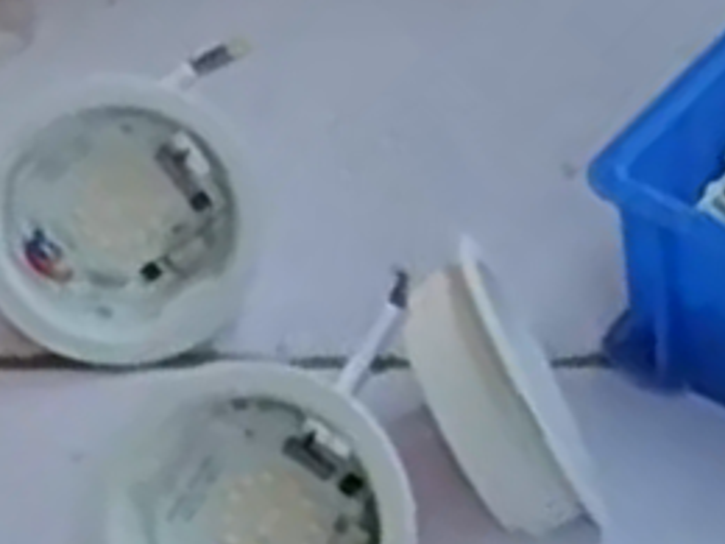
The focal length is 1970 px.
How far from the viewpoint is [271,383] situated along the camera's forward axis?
44.3 cm

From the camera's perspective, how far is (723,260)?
45.3 centimetres

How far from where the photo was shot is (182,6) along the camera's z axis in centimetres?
63.1

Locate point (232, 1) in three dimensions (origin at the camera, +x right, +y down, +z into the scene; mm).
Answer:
(-40, -85, 632)

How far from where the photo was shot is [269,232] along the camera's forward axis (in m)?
0.544

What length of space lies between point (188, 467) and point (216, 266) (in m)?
0.087

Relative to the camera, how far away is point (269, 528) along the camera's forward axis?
44.9 cm

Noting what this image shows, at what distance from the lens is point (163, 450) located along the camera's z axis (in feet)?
1.460

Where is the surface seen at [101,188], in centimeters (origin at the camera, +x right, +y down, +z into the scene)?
(-6.7, -2.1, 52.3)

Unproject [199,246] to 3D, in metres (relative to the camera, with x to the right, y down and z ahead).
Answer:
(-0.043, -0.006, 0.527)

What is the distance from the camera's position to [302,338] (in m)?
0.513

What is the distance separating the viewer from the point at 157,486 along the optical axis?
0.449m

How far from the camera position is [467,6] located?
0.616 metres
